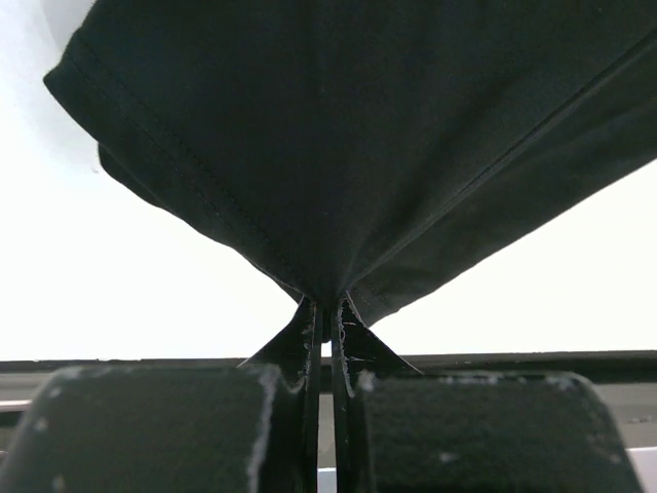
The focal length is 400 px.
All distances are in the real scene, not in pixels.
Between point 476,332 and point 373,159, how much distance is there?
0.155 m

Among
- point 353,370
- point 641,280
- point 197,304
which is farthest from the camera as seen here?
point 641,280

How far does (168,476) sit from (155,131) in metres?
0.126

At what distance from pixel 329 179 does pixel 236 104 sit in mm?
40

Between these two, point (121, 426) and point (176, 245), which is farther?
point (176, 245)

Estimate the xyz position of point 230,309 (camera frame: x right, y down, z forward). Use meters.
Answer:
(-0.054, 0.032, 0.212)

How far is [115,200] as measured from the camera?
0.533ft

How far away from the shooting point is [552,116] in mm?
152

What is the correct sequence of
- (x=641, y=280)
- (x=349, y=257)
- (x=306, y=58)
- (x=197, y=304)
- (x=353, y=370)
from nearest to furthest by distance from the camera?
(x=353, y=370)
(x=306, y=58)
(x=349, y=257)
(x=197, y=304)
(x=641, y=280)

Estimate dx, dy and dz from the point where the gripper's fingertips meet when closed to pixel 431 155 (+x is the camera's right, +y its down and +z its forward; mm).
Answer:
(39, -53, 2)

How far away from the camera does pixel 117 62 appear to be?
12.2 centimetres

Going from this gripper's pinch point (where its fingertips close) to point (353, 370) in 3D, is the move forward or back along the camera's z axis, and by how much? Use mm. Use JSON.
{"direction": "back", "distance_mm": 71}

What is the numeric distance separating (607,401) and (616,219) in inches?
8.22

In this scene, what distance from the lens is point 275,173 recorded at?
0.469 ft

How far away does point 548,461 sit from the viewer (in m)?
0.030

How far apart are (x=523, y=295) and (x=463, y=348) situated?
5.4 cm

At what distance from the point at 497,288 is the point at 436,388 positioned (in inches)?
8.23

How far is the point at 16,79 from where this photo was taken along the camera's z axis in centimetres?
13.0

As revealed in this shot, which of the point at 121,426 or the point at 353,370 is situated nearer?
the point at 121,426

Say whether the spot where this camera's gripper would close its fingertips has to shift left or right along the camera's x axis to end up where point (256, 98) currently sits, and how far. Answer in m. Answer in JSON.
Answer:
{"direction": "left", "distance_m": 0.023}

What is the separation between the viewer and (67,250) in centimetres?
17.6

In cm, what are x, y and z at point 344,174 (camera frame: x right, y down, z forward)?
(0.4, -2.7, 14.4)

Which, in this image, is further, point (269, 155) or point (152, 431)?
point (269, 155)

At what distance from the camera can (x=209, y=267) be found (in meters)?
0.192

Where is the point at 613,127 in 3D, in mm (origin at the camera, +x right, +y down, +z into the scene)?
(115, -50, 162)

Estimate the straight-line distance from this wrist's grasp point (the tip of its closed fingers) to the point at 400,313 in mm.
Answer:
93

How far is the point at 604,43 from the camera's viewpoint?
0.461ft
